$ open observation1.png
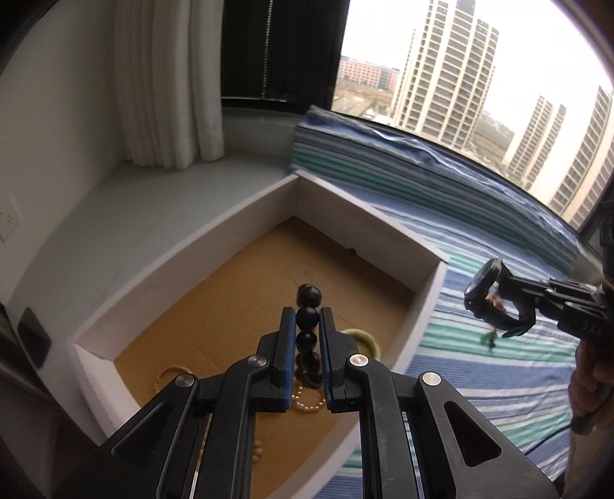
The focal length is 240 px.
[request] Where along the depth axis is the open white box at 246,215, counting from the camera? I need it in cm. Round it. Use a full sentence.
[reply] From the lens, the open white box at 246,215 is about 35 centimeters away.
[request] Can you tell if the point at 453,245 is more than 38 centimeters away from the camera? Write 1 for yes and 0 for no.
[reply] 1
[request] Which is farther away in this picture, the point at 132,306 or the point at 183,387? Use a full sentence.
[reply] Of the point at 132,306 and the point at 183,387, the one farther from the camera is the point at 132,306.
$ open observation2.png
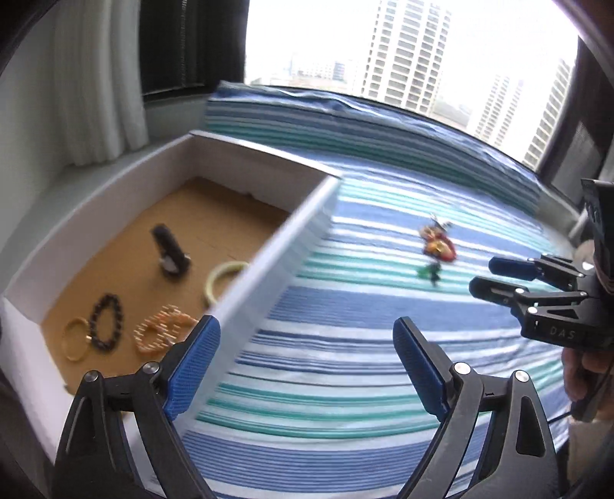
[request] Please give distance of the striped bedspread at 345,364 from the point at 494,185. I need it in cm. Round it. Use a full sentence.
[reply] The straight-line distance between the striped bedspread at 345,364 and the point at 494,185 is 72 centimeters.
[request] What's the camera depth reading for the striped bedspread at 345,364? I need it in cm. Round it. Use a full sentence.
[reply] The estimated depth of the striped bedspread at 345,364 from the camera is 24 centimeters.
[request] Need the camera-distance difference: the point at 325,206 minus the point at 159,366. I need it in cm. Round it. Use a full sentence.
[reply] The camera's distance to the point at 325,206 is greater than its distance to the point at 159,366 by 22 centimeters.
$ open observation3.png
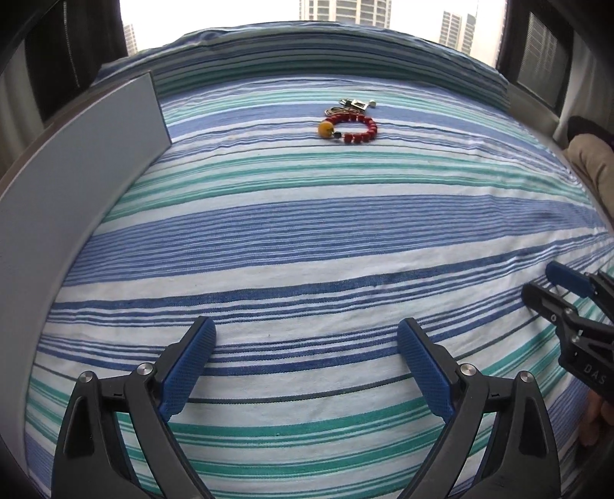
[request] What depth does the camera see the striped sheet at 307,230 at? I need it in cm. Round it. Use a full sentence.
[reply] The picture puts the striped sheet at 307,230 at a depth of 14 centimeters.
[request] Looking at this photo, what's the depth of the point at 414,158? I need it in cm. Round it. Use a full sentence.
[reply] The estimated depth of the point at 414,158 from the camera is 20 centimeters.
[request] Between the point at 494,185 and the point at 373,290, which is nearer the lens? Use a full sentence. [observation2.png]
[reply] For the point at 373,290 versus the point at 494,185, closer to the camera is the point at 373,290.
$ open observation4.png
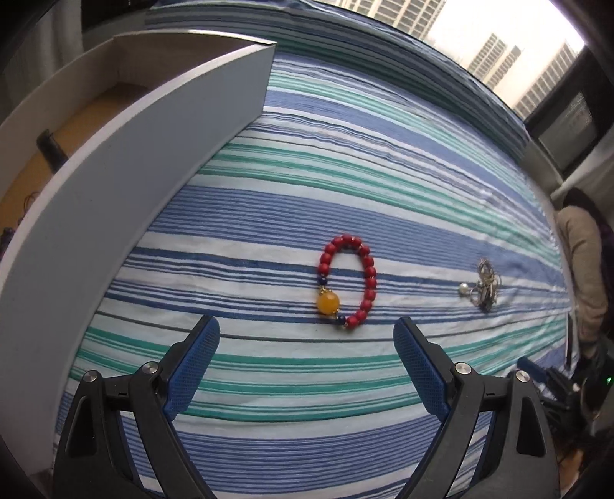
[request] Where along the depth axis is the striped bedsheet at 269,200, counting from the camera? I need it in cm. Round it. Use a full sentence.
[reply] In camera coordinates, the striped bedsheet at 269,200 has a depth of 20 centimeters.
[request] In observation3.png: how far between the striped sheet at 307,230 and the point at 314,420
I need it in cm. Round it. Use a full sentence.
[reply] The vector from the striped sheet at 307,230 to the point at 314,420 has a length of 11 centimeters.
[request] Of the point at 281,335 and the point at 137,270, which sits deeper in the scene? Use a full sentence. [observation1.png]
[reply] Of the point at 281,335 and the point at 137,270, the one with the larger depth is the point at 137,270.
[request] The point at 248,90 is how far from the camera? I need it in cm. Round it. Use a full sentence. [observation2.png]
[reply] The depth of the point at 248,90 is 51 centimeters.
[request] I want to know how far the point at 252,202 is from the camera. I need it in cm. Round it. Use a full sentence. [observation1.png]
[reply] Seen from the camera, the point at 252,202 lies at a depth of 35 centimeters.
